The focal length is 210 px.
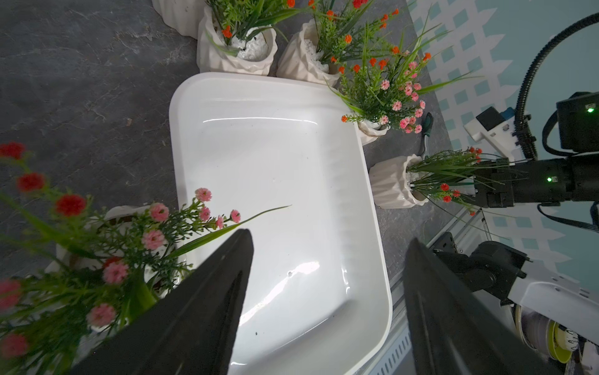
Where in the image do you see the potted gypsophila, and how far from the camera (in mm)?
[220, 62], 228 mm

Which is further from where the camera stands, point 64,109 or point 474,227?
point 474,227

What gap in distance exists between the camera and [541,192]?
0.896ft

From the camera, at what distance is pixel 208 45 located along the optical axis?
0.729 ft

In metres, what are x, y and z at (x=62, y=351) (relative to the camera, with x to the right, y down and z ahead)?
(-0.118, 0.079, 0.103)

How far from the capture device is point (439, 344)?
70 millimetres

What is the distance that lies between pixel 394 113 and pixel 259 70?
0.584 ft

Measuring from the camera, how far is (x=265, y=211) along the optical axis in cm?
29.8

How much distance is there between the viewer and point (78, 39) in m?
0.23

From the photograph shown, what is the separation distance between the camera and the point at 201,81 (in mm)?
200

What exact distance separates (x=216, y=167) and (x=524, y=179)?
0.41 metres

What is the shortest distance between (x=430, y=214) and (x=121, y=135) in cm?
63.0

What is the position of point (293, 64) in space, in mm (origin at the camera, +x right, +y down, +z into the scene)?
(-8, -149, 285)

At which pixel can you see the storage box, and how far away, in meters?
[275, 162], 0.319 meters

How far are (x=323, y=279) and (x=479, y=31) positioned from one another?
0.68 metres

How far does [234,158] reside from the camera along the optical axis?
28.4 centimetres

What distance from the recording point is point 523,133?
0.29 m

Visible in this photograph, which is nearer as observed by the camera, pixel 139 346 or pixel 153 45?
pixel 139 346
